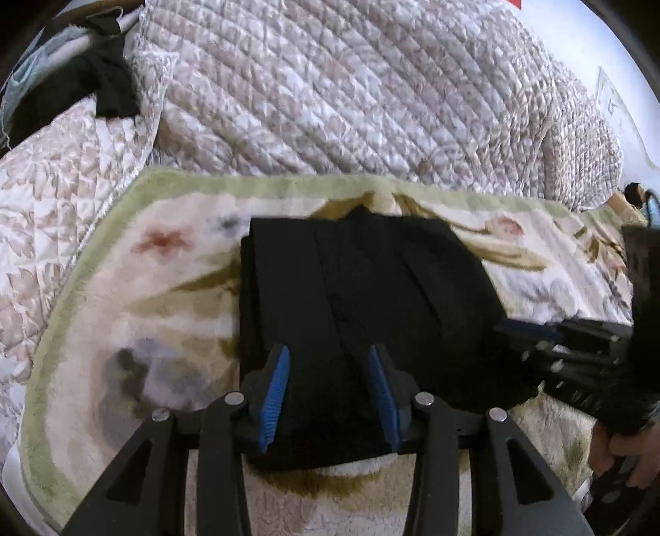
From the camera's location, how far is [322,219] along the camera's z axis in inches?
8.32

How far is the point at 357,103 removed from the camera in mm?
332

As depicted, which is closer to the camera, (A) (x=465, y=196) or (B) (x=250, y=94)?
(B) (x=250, y=94)

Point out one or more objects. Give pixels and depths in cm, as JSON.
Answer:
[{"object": "black pants", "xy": [362, 305], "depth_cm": 16.5}, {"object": "flowery blanket", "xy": [135, 297], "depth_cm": 16.9}]

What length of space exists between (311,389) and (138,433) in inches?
3.46

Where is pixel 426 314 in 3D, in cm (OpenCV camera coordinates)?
(6.7, 2.1, 15.8)

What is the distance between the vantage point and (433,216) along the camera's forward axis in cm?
31.4

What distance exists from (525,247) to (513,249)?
0.115 ft

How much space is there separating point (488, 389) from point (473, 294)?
0.077m

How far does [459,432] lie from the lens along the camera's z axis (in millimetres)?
63

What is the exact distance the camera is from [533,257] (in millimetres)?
282

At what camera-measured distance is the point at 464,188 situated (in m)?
0.430

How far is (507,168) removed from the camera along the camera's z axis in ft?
1.386

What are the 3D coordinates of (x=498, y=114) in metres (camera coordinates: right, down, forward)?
(0.317, -0.310, 0.306)

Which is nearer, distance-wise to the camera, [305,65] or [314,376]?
[314,376]

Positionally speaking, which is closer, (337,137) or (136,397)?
(136,397)

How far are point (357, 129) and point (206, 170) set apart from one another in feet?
0.836

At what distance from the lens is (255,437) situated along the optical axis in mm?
64
